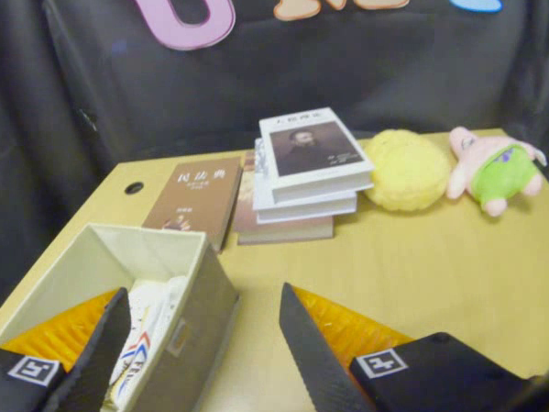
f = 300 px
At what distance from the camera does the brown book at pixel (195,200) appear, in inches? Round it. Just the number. 23
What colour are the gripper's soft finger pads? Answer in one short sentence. The finger pads are orange.
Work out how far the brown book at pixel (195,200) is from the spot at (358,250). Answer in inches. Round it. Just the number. 13
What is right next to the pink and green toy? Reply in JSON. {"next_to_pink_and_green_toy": "a round, fluffy plush"}
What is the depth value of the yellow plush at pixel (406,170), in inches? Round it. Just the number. 18
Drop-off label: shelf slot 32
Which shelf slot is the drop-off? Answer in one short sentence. The drop-off is shelf slot 32.
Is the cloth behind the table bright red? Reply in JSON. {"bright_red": false, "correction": "The cloth behind the table is black."}
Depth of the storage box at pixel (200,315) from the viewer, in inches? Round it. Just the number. 12
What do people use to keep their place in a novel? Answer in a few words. A bookmark.
